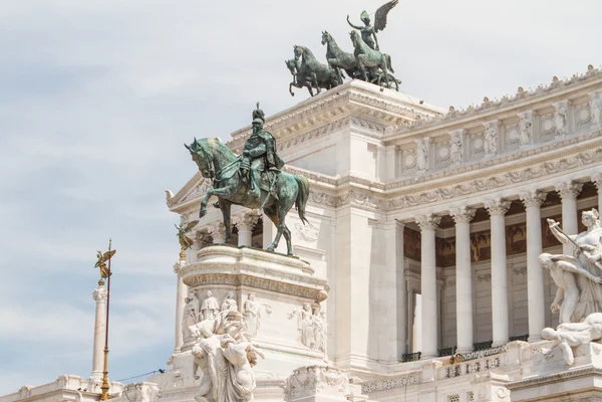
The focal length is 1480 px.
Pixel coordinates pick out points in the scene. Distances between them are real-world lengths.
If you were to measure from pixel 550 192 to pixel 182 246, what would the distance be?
60.4 ft

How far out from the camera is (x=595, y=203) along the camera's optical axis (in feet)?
221

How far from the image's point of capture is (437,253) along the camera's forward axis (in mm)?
74250

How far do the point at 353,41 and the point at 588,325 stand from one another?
168ft

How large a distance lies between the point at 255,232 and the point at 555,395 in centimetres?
4903

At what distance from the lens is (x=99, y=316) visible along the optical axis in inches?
2936

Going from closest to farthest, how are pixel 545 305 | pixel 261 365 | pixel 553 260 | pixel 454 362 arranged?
1. pixel 553 260
2. pixel 261 365
3. pixel 454 362
4. pixel 545 305

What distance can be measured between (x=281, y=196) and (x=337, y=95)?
27.9 m

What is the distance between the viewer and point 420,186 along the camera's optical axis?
2768 inches

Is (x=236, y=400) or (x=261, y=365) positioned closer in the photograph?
(x=236, y=400)

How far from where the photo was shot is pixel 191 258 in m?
75.4

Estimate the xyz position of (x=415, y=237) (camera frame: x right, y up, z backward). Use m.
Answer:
(5.74, -1.83, -74.06)

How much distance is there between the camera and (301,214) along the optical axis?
44875mm

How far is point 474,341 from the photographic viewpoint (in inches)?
2803

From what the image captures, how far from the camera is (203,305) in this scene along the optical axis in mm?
41875

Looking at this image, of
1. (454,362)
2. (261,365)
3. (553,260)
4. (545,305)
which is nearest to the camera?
(553,260)

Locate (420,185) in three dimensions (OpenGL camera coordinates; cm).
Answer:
(568, 74, -7025)

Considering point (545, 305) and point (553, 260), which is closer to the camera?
point (553, 260)

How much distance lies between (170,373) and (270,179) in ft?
21.9

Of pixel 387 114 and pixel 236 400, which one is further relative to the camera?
pixel 387 114

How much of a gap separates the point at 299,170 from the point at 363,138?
470 cm

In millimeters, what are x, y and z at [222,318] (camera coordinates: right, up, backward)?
(-1816, -2695, -34188)

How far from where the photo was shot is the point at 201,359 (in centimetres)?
3152
